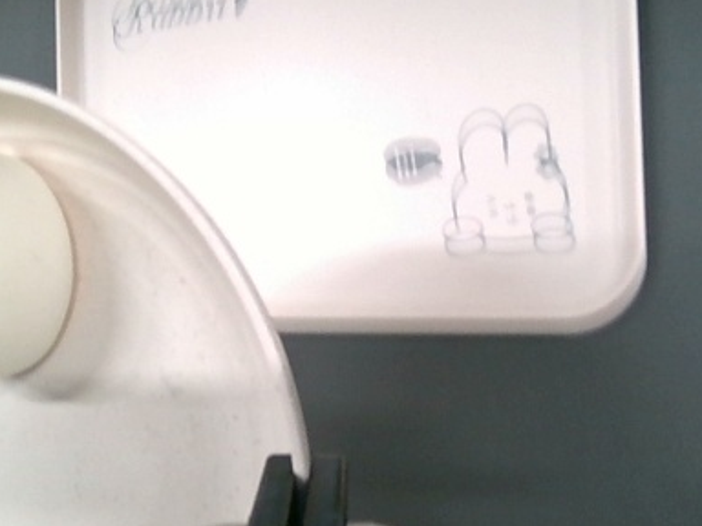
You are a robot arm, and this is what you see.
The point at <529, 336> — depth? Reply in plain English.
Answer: The camera is 328 mm from the point at <529, 336>.
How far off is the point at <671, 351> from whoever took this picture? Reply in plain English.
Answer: Looks like 310 mm.
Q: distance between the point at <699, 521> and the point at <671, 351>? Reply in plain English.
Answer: About 74 mm, straight-line.
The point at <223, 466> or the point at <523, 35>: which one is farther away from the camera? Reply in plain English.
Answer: The point at <523, 35> is further away.
